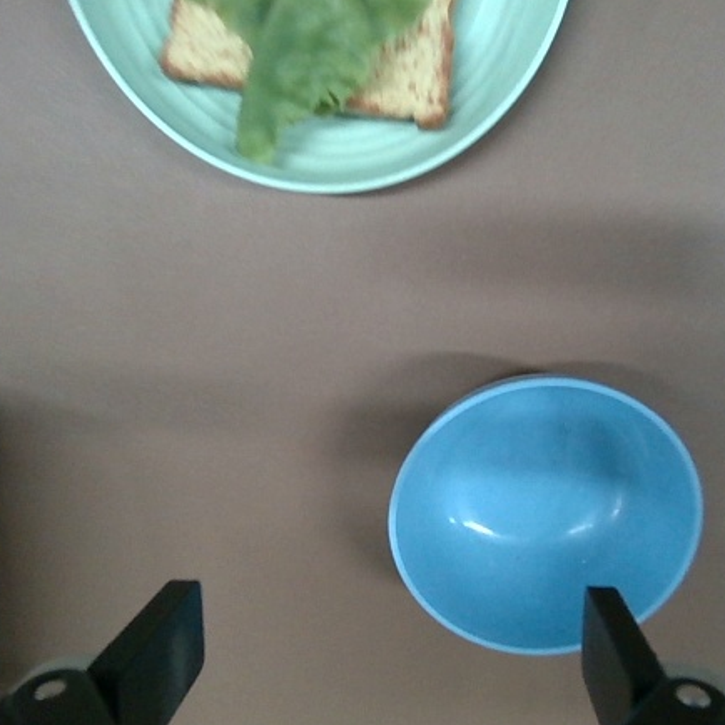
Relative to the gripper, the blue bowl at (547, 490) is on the right.
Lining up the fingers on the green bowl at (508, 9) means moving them 4.0 centimetres to the right and 20.2 centimetres up.
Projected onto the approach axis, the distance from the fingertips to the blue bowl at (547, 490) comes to 16.5 centimetres.
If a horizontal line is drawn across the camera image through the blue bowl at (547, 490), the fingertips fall below it.
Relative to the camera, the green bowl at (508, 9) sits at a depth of 26.2 centimetres.
